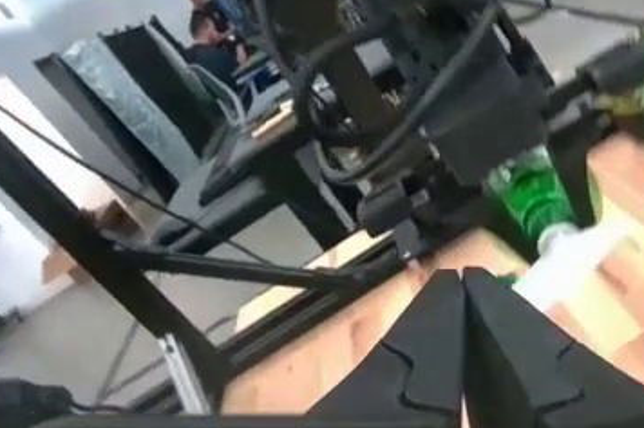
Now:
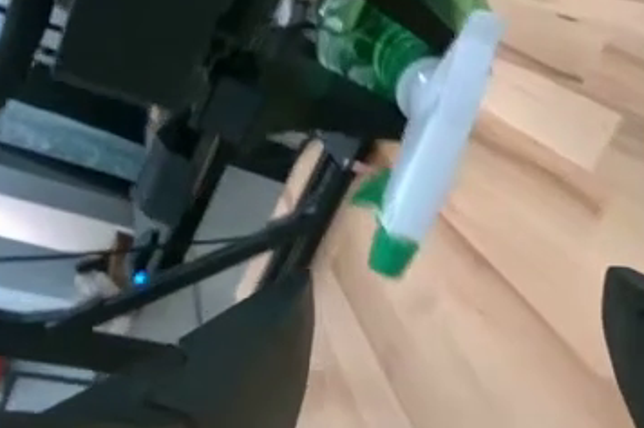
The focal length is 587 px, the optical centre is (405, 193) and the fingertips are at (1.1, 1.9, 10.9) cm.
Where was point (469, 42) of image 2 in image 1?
[599, 231]
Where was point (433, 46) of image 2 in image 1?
[578, 223]
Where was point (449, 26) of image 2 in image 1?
[594, 217]
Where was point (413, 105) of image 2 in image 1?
[548, 250]
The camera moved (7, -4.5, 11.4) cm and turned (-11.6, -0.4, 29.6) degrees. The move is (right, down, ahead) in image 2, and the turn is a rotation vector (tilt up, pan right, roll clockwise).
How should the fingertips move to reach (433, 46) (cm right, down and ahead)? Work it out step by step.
Match in image 1: (578, 223)
Lens distortion: small
Without the rotation = (578, 223) rotated by (11.6, 0.4, -29.6) degrees = (548, 15)
Parallax in x = 548 - 433 = 115 px
Pixels from centre = 548 - 405 = 143 px
Depth = (focal length * move right - pixels from centre * move ahead) / parallax = (587 * 7 - 143 * 11.4) / 115 = (4109 - 1630.2) / 115 = 2478.8 / 115 = 21.6 cm
Right of the camera = (x - centre x) * depth / focal length = (433 - 405) * 21.6 / 587 = 1.0 cm
Down from the camera = (y - centre y) * depth / focal length = (46 - 193) * 21.6 / 587 = -5.4 cm
Offset = (right, down, depth) - fingertips = (1.0, -5.4, 21.6) - (1.1, 1.9, 10.9) = (-0.1, -7.3, 10.7) cm
If I closed now, would that point be between the fingertips? no
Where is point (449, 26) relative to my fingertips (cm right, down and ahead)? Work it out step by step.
Match in image 1: (594, 217)
Lens distortion: small
Without the rotation = (594, 217) rotated by (11.6, 0.4, -29.6) degrees = (560, 1)
Parallax in x = 560 - 449 = 111 px
Pixels from centre = 560 - 405 = 155 px
Depth = (focal length * move right - pixels from centre * move ahead) / parallax = (587 * 7 - 155 * 11.4) / 111 = (4109 - 1767) / 111 = 2342 / 111 = 21.1 cm
Right of the camera = (x - centre x) * depth / focal length = (449 - 405) * 21.1 / 587 = 1.6 cm
Down from the camera = (y - centre y) * depth / focal length = (26 - 193) * 21.1 / 587 = -6.0 cm
Offset = (right, down, depth) - fingertips = (1.6, -6.0, 21.1) - (1.1, 1.9, 10.9) = (0.5, -7.9, 10.2) cm
If I closed now, would that point be between the fingertips? no
